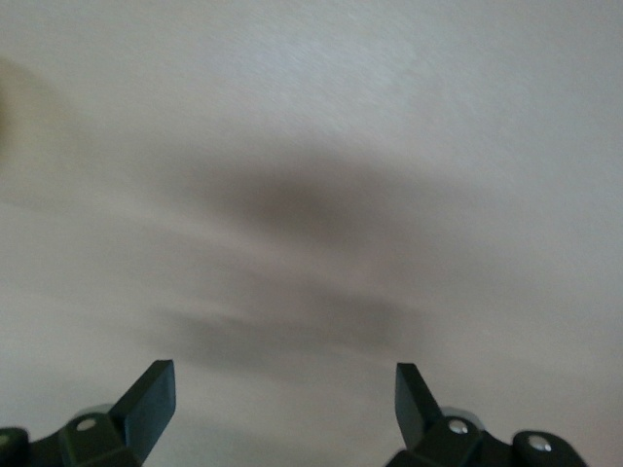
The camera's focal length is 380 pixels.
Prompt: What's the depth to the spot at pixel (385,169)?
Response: 6.9 inches

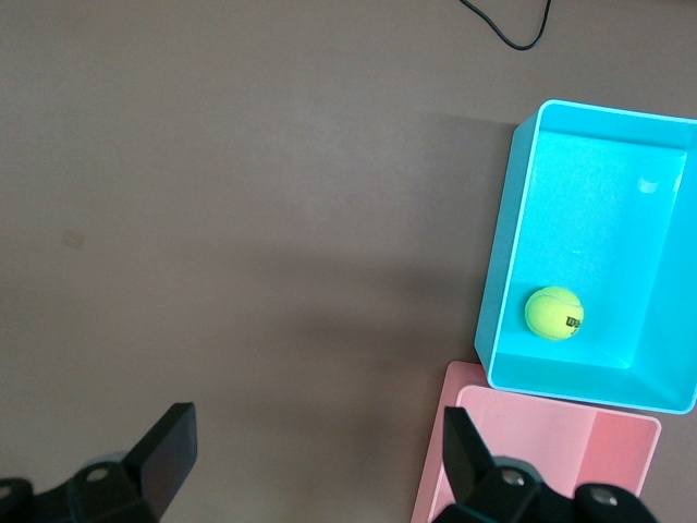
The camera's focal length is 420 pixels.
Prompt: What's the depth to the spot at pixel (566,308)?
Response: 19.8 inches

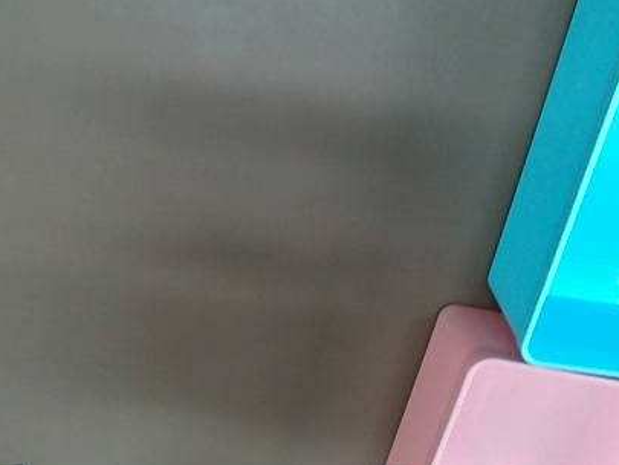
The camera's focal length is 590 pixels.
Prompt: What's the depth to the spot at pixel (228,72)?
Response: 16.6 inches

